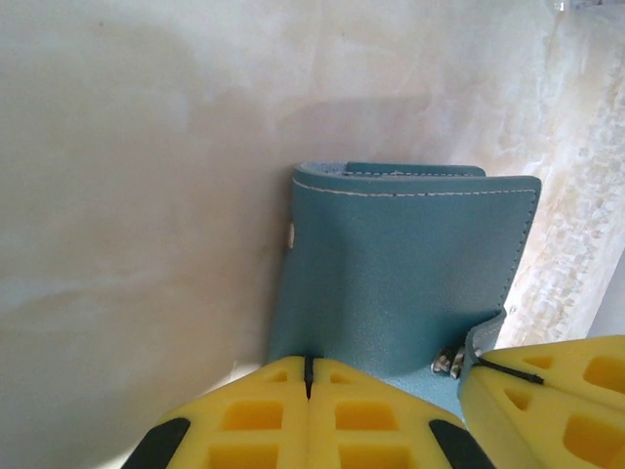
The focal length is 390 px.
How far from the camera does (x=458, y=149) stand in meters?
0.134

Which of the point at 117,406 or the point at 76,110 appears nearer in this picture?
the point at 76,110

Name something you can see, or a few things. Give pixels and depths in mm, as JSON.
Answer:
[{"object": "card holder", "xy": [410, 265], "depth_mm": 90}]

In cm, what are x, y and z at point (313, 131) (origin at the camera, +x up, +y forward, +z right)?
(2.4, 8.7, 0.2)

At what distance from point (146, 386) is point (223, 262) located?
30 mm

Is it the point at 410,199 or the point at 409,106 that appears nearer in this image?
the point at 410,199

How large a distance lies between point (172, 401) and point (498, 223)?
0.298 feet

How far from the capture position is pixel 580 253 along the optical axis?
13.42 inches

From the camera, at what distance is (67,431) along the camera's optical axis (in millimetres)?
71

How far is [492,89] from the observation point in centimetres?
13.6

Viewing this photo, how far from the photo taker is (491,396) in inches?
3.42

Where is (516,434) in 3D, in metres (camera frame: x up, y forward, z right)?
(-0.040, 0.078, 0.043)

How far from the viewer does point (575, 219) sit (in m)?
0.285

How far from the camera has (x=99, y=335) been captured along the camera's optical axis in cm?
6.9

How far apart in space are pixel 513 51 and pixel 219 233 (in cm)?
12.9

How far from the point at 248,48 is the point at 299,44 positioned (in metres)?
0.012

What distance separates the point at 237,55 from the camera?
6.9cm

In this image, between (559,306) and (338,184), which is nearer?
(338,184)
